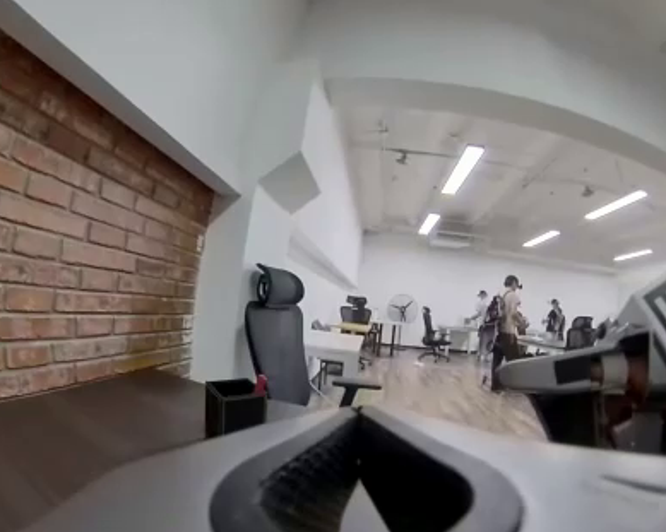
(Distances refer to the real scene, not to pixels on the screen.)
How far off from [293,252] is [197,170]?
4.390 ft

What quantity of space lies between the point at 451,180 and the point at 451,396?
9.236 feet

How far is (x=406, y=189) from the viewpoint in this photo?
4.243 m

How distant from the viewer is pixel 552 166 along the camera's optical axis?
281.7 centimetres

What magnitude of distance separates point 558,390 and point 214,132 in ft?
3.276

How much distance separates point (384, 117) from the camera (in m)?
2.597

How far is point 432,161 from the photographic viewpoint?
3.316m

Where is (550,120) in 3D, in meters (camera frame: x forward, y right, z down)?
(1.036, 1.155, -0.816)

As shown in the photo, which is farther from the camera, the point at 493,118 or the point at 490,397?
the point at 490,397

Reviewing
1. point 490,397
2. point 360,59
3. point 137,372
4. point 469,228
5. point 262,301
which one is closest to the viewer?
point 137,372

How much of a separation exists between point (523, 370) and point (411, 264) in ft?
16.639

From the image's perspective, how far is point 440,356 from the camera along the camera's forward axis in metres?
4.889

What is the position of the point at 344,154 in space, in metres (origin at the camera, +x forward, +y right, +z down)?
(3.030, 0.137, -1.361)

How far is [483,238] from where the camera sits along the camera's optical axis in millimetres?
4765

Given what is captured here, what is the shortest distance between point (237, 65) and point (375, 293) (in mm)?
4621

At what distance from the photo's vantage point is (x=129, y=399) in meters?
0.475

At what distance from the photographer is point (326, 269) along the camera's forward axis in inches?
121.08

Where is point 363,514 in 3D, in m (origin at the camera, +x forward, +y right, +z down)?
(0.281, 0.041, 0.365)

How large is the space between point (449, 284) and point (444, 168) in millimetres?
2372

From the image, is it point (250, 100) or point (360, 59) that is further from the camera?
point (360, 59)

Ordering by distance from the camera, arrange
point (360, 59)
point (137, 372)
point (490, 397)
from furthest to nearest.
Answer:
1. point (490, 397)
2. point (360, 59)
3. point (137, 372)

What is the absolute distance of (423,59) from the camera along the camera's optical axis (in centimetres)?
107.8

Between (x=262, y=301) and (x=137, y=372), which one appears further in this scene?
(x=262, y=301)
